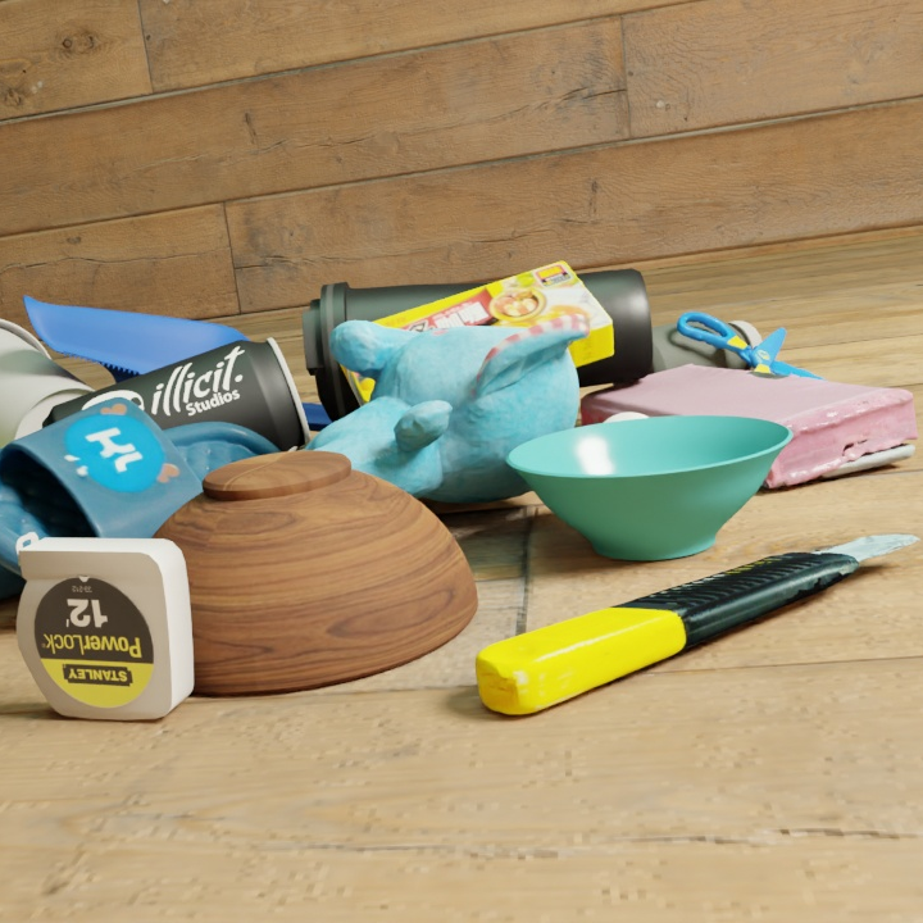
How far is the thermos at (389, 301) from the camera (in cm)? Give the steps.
Edges: (305, 356), (652, 314)
True size across the view ≈ 23.3 cm
Size in the image = sqrt((652 - 305)^2 + (356 - 314)^2) = 350 px
Focal length ≈ 1180 px
Depth = focal length * true size / size in the image = 1180 * 23.3 / 350 = 78.6 cm
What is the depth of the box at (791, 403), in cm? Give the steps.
Edges: (581, 407), (909, 448)
True size across the view ≈ 19.5 cm
Size in the image = sqrt((909 - 581)^2 + (448 - 407)^2) = 331 px
Depth = focal length * true size / size in the image = 1180 * 19.5 / 331 = 69.5 cm
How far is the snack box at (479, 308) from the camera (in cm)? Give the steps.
Edges: (346, 370), (612, 324)
True size across the view ≈ 16.1 cm
Size in the image = sqrt((612 - 346)^2 + (370 - 324)^2) = 270 px
Depth = focal length * true size / size in the image = 1180 * 16.1 / 270 = 70.4 cm
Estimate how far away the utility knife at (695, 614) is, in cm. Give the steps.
Edges: (479, 687), (916, 542)
True size across the view ≈ 16.1 cm
Size in the image = sqrt((916 - 479)^2 + (687 - 542)^2) = 460 px
Depth = focal length * true size / size in the image = 1180 * 16.1 / 460 = 41.3 cm
